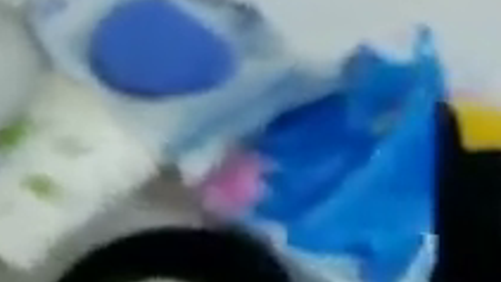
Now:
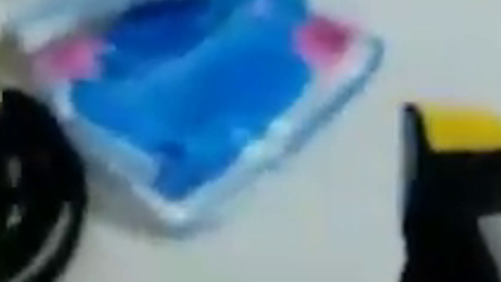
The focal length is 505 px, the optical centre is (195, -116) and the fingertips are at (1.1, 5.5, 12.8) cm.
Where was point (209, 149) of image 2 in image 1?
[393, 240]
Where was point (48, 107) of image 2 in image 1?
[236, 240]
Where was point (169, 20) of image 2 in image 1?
[313, 123]
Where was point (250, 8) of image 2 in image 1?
[412, 104]
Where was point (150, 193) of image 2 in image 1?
out of view
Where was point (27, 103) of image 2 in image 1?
[212, 239]
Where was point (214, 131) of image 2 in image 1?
[394, 224]
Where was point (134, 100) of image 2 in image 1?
[322, 216]
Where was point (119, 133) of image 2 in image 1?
[315, 249]
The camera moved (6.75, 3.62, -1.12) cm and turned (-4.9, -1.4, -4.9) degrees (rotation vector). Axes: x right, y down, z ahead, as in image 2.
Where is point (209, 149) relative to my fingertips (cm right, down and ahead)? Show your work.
In image 1: (393, 240)
Lens distortion: too large to triangulate
Depth ≈ 17.6 cm
Right of the camera ≈ 0.6 cm
Down from the camera ≈ 10.3 cm
Offset = (right, down, depth) - fingertips = (0.6, 10.3, 17.6) - (1.1, 5.5, 12.8) = (-0.5, 4.8, 4.8) cm
Between the fingers? no
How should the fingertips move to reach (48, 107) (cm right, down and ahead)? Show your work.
In image 1: (236, 240)
Lens distortion: too large to triangulate
Depth ≈ 18.9 cm
Right of the camera ≈ -6.1 cm
Down from the camera ≈ 9.3 cm
Offset = (right, down, depth) - fingertips = (-6.1, 9.3, 18.9) - (1.1, 5.5, 12.8) = (-7.2, 3.8, 6.1) cm
Between the fingers? no
